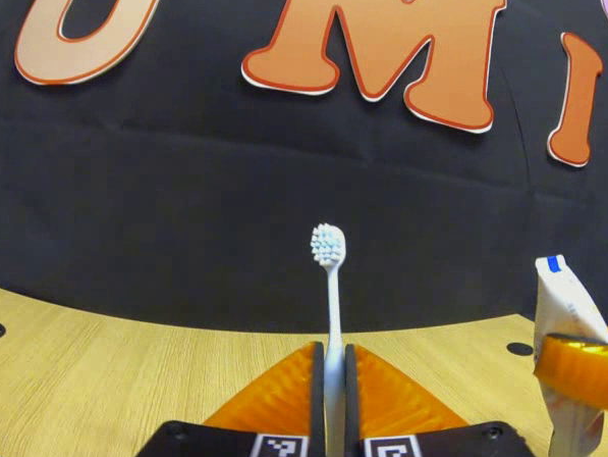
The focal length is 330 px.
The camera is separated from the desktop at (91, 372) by 12.8 in.
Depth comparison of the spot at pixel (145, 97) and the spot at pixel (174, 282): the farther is the spot at pixel (174, 282).
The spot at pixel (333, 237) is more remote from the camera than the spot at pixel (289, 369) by 1.5 in.
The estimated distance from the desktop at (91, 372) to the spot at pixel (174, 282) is 8.2 in.
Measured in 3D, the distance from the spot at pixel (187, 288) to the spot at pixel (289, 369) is 15.4 in.
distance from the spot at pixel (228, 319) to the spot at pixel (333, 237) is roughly 15.9 in
